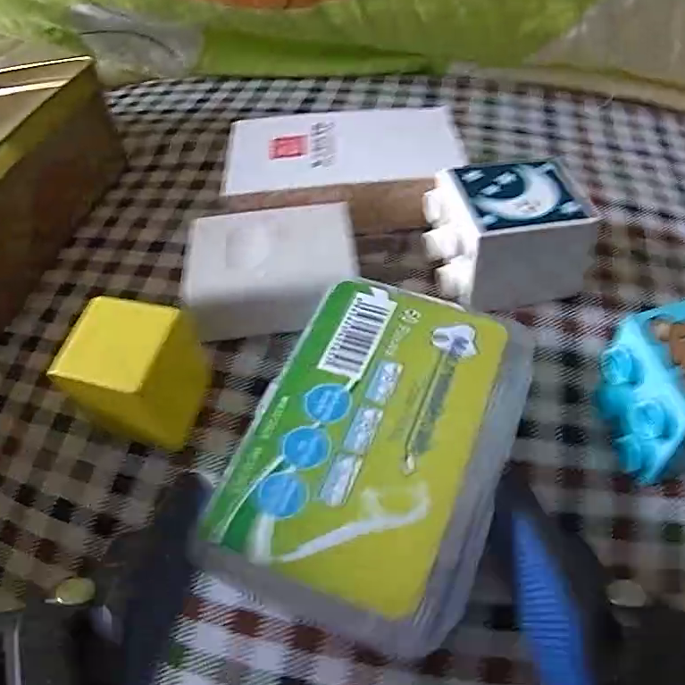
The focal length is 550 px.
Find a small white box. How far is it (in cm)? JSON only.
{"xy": [274, 267], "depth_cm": 14.4}
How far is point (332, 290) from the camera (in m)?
0.130
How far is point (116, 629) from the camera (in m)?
0.066
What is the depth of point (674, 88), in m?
0.212
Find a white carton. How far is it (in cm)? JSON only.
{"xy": [341, 155], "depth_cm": 16.5}
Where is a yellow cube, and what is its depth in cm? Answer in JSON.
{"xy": [131, 365], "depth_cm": 11.6}
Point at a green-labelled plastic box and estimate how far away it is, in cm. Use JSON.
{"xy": [368, 441], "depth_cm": 11.0}
